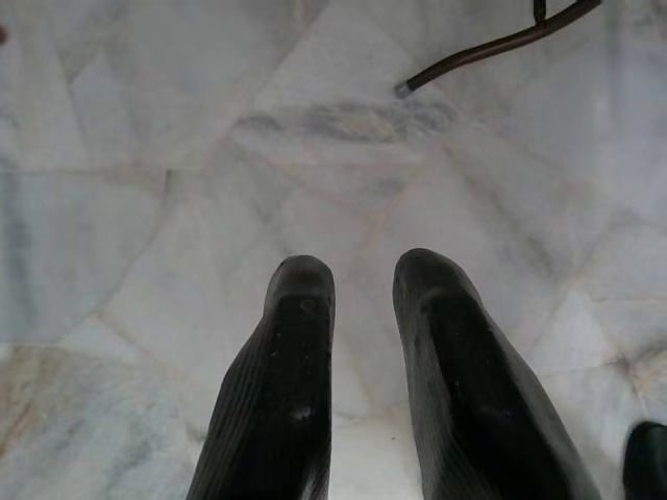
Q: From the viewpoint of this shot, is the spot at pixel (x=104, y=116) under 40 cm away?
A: No.
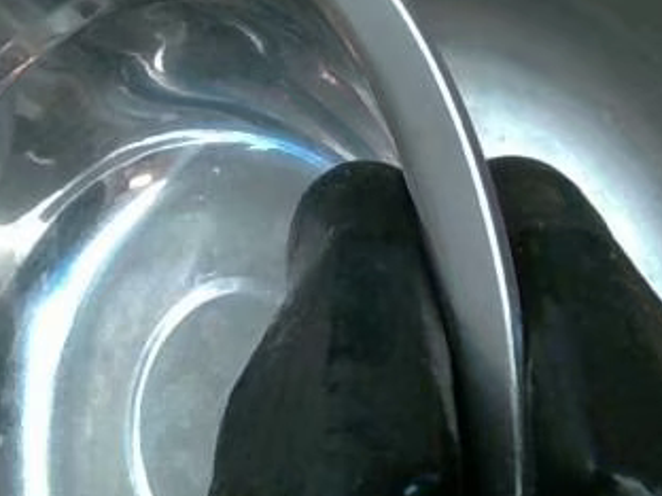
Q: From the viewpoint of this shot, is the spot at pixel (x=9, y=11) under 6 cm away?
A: No.
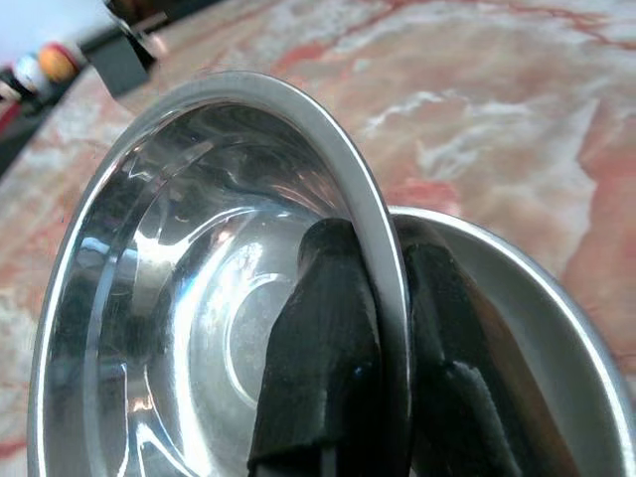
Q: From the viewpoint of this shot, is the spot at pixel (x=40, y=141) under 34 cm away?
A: No.
